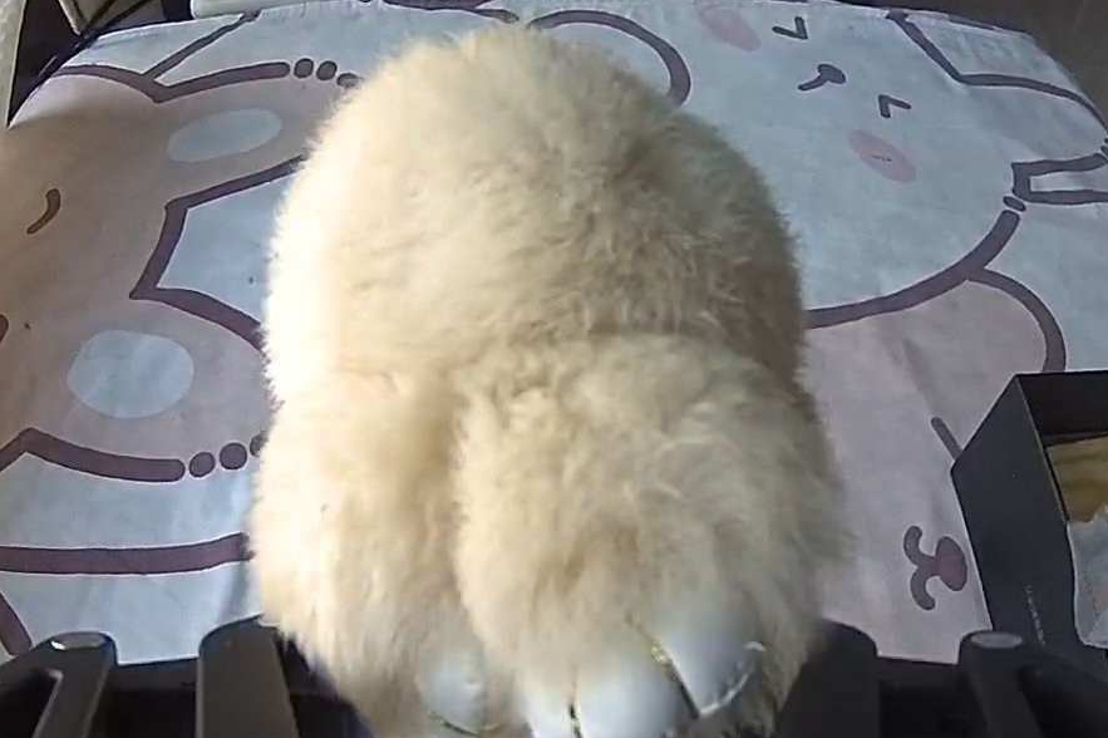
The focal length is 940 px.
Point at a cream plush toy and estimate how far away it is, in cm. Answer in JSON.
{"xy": [542, 350], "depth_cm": 10.3}
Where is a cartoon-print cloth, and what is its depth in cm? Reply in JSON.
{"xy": [102, 375], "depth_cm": 40.1}
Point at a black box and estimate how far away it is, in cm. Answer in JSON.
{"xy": [1004, 527], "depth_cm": 32.9}
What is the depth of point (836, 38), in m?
0.57
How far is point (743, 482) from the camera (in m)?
0.09
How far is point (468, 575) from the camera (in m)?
0.09
